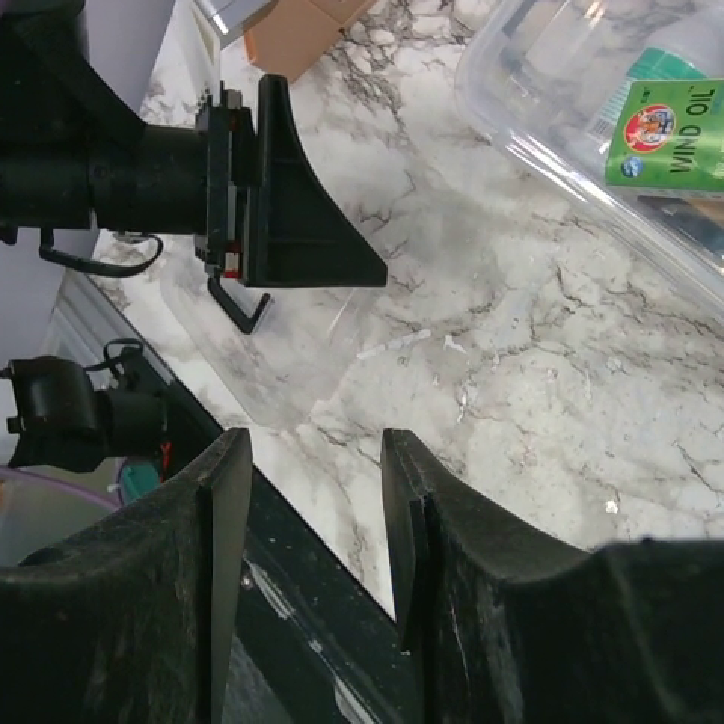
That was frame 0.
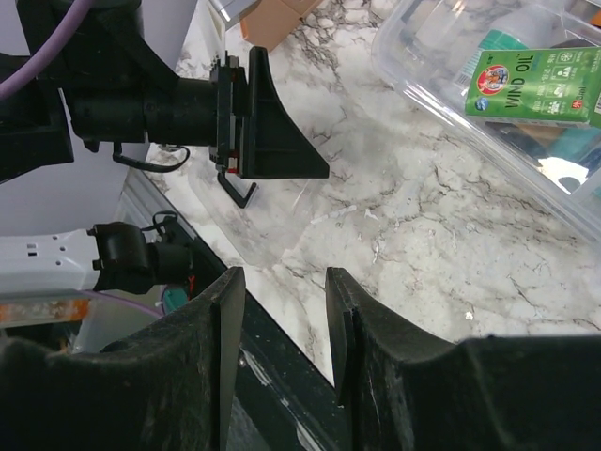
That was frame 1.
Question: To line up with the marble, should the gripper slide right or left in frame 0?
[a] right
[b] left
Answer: a

